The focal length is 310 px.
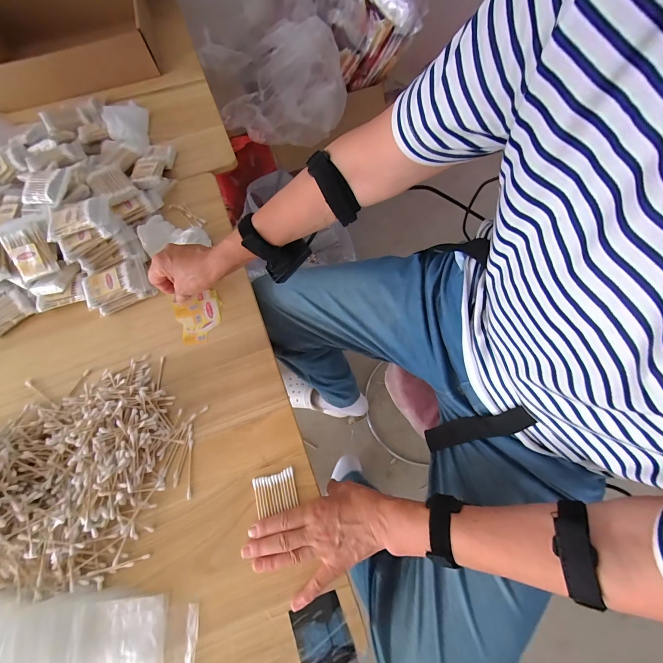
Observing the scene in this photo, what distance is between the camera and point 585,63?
0.154 m

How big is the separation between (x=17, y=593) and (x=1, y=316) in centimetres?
38.4

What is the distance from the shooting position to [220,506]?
1.319 ft

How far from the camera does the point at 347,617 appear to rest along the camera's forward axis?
0.358 metres

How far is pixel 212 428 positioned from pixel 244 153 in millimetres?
890

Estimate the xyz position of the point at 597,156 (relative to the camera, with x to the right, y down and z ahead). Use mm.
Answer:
(150, -99, 173)

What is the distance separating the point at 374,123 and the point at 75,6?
925mm

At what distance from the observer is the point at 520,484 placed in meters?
0.366

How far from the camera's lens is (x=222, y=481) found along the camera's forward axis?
0.412m

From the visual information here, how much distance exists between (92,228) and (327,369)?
471 millimetres

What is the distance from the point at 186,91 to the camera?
684 mm

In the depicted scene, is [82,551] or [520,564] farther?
[82,551]

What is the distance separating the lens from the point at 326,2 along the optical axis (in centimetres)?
89.9

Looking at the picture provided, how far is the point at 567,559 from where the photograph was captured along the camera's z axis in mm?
236

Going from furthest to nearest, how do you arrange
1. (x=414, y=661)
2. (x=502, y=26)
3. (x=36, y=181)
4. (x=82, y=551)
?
1. (x=36, y=181)
2. (x=82, y=551)
3. (x=414, y=661)
4. (x=502, y=26)

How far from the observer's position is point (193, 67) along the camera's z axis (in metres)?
0.715

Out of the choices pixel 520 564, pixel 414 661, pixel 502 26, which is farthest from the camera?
pixel 414 661

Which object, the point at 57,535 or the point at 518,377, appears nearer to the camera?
the point at 518,377

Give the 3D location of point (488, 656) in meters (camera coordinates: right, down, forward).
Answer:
(0.168, 0.347, 0.327)

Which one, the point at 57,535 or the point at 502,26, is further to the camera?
the point at 57,535

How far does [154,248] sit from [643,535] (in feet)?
2.198

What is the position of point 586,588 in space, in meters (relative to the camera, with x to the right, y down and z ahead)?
(0.190, 0.191, 0.228)

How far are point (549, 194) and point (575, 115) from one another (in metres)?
0.044
